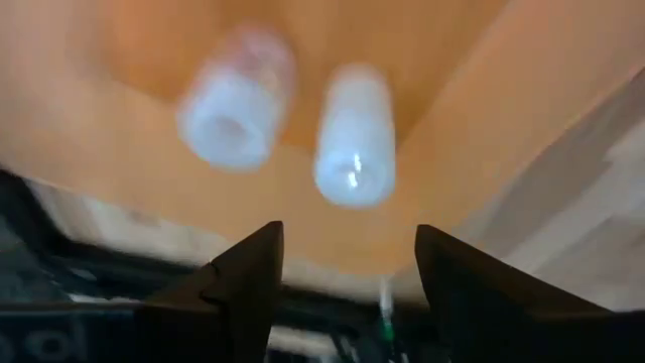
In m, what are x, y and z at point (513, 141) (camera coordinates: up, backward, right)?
(0.025, -0.188, 0.109)

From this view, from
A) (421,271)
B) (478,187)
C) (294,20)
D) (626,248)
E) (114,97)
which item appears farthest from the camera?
(626,248)

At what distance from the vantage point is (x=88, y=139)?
222 mm

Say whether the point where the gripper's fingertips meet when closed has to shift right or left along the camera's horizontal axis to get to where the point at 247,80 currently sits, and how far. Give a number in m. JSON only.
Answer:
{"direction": "left", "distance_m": 0.041}

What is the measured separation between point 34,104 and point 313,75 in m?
0.181

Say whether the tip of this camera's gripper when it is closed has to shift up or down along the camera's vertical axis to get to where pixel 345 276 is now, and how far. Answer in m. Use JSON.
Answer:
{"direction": "down", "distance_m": 0.070}

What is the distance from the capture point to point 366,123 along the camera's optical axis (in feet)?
0.375

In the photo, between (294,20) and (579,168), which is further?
(579,168)

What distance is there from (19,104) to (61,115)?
2.5cm

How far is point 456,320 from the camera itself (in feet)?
0.263

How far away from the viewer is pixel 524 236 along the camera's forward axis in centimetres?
24.6

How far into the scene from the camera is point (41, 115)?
8.30 inches

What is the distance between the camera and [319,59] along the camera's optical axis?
0.544ft

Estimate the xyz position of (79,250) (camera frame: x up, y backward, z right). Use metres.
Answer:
(-0.067, -0.325, -0.247)

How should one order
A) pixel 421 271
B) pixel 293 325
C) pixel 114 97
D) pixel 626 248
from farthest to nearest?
pixel 293 325 > pixel 626 248 > pixel 114 97 > pixel 421 271

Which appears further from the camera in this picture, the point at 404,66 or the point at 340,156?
the point at 404,66

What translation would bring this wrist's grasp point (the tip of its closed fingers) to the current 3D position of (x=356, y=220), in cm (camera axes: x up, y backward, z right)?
(-0.9, -14.4, 1.4)

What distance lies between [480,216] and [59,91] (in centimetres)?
28.7

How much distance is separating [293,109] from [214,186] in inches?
3.74

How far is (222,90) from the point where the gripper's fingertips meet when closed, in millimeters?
74

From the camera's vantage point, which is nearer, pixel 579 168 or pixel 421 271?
pixel 421 271

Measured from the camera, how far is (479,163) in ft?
0.662

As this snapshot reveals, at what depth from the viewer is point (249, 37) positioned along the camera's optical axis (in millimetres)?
161

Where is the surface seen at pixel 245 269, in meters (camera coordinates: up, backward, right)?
(-0.019, -0.073, -0.018)

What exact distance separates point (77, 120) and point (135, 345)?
0.757ft

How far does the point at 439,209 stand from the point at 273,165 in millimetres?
122

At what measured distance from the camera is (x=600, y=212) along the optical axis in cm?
22.0
